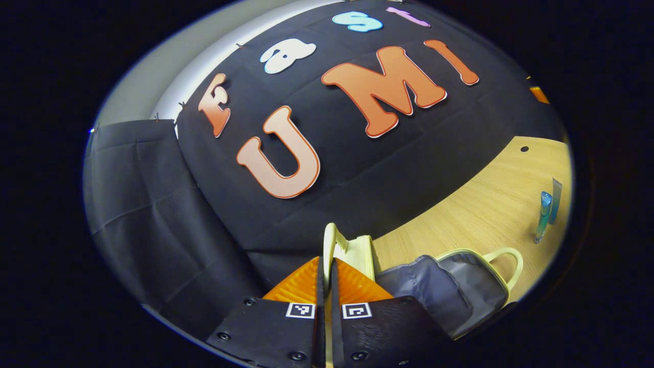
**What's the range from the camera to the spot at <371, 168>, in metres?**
About 0.572m

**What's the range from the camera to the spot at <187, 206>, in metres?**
About 0.575m

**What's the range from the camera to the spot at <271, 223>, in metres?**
About 0.695m

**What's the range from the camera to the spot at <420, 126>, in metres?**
About 0.497m

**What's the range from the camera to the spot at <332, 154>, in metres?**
About 0.566m

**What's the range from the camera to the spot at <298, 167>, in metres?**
About 0.605m

